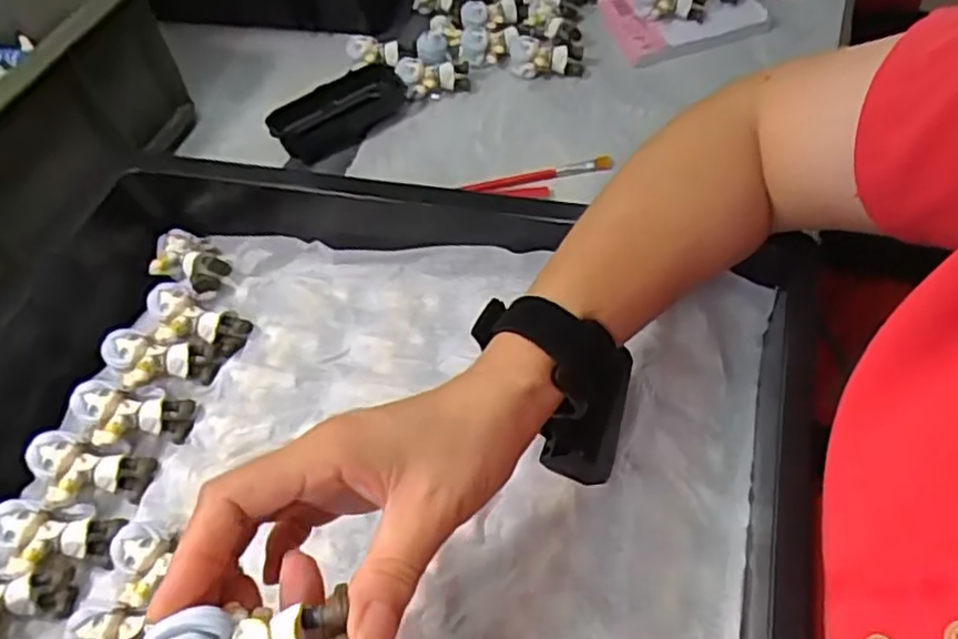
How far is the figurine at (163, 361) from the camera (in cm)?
42.0
